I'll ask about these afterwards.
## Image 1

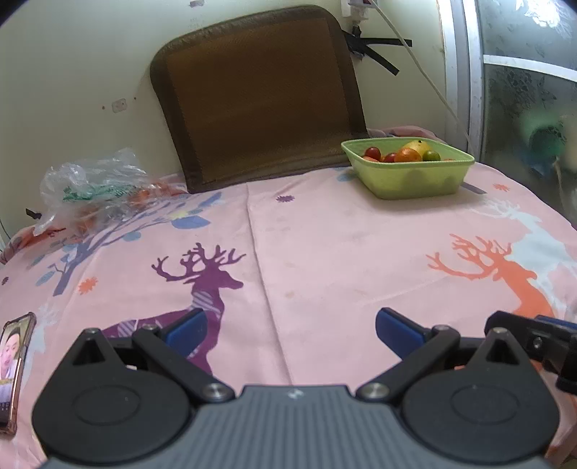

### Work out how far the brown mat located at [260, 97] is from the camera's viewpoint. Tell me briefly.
It's about 45.0 cm away.

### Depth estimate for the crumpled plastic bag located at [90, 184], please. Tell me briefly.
It's about 37.0 cm away.

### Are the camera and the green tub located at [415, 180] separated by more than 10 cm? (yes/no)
Yes

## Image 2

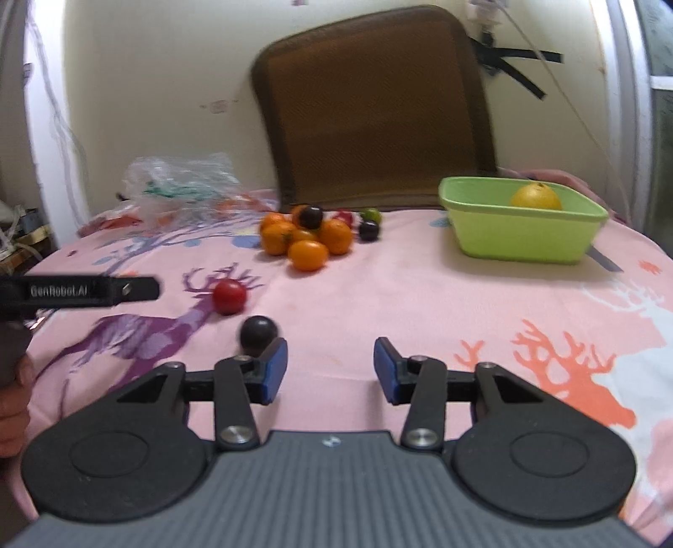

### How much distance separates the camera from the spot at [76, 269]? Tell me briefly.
I'd estimate 41.0 cm.

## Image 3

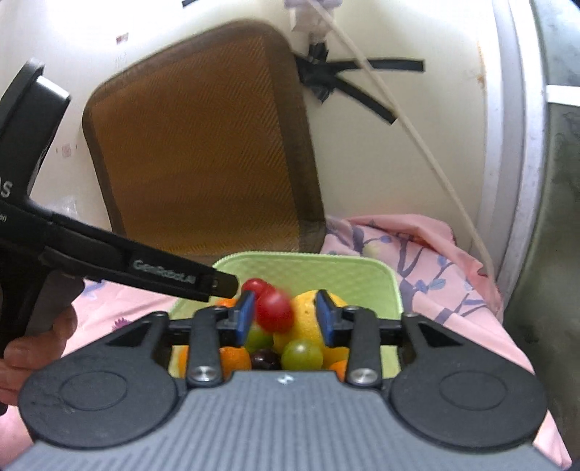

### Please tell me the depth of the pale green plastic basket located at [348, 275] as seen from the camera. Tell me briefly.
Its depth is about 25.5 cm.

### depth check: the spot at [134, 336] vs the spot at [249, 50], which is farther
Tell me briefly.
The spot at [249, 50], I'd say.

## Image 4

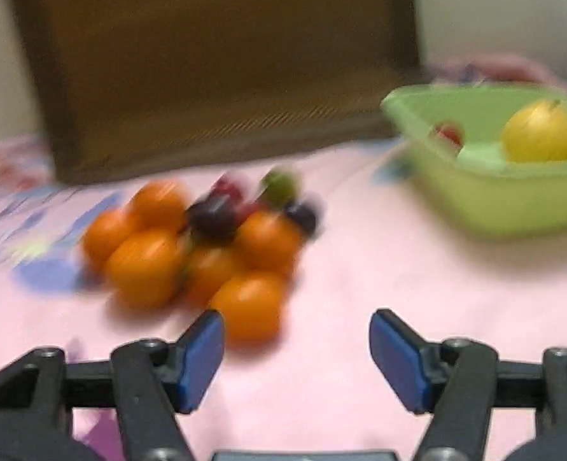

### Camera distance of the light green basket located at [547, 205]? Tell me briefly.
Estimated at 24.4 cm.

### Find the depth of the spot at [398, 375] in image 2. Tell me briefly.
9.5 cm, roughly.

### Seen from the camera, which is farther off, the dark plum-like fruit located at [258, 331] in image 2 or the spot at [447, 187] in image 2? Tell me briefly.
That's the spot at [447, 187] in image 2.

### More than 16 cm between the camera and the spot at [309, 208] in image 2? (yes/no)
Yes

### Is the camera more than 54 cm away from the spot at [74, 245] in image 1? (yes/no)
No

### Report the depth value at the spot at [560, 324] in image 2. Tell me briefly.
The camera is 16.9 cm from the spot at [560, 324] in image 2.

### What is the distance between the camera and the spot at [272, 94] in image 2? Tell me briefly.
I'd say 48.7 cm.

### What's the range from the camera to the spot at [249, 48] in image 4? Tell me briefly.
Roughly 41.4 cm from the viewpoint.

